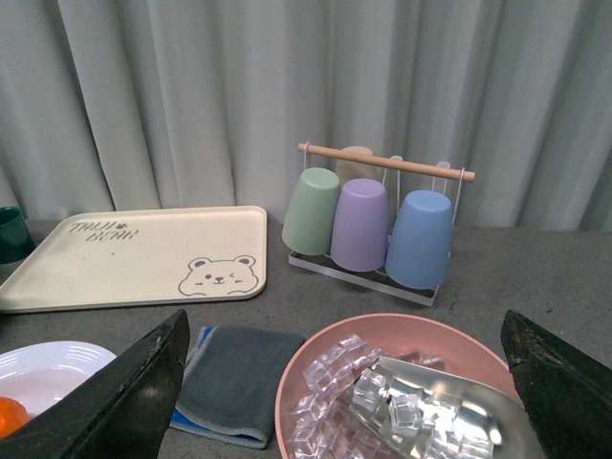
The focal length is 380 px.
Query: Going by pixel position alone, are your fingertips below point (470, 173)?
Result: Yes
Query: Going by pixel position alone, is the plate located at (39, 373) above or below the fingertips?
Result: Below
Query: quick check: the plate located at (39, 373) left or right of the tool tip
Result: Left
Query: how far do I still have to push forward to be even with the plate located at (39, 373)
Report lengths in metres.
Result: 0.201 m
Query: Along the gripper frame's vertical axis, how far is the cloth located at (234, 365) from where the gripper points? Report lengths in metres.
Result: Down by 0.271 m
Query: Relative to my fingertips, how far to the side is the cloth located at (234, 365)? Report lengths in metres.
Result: Left by 0.089 m
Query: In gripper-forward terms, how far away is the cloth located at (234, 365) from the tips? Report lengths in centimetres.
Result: 21.8 cm
